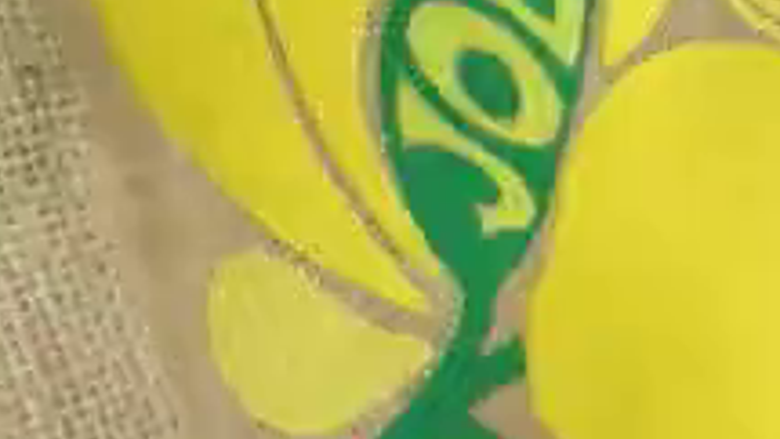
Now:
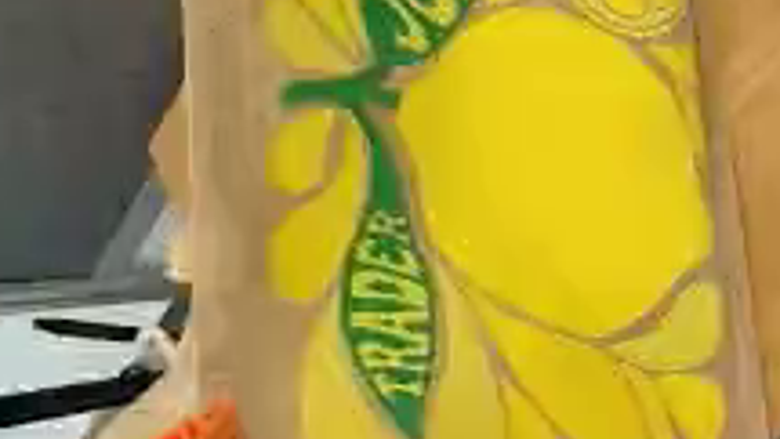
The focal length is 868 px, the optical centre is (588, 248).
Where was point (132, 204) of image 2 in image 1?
hidden
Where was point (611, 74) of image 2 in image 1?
out of view
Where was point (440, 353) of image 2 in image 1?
out of view
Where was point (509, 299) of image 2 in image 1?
out of view
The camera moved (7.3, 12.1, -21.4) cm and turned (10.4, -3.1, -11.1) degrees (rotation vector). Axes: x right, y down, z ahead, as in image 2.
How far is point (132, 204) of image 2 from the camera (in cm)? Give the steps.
Match in image 1: hidden, so can't triangulate
Depth ≈ 100.2 cm
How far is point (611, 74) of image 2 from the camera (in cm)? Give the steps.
Match in image 1: out of view, so can't triangulate
Depth ≈ 47.4 cm
